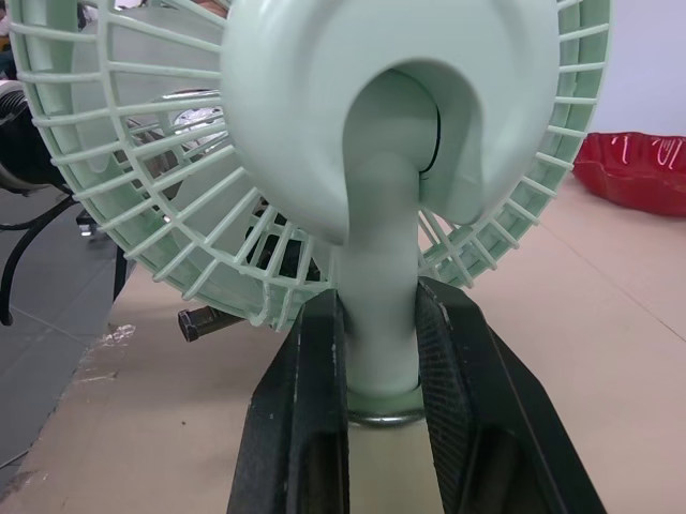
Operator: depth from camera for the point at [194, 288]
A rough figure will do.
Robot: 10 centimetres
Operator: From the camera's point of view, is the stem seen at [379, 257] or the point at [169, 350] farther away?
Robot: the point at [169, 350]
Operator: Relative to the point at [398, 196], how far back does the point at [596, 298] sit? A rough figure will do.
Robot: 23 centimetres
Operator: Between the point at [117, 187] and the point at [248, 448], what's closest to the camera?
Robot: the point at [248, 448]
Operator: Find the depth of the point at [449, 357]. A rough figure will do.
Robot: 7 centimetres
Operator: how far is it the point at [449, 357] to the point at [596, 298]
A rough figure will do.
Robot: 29 centimetres
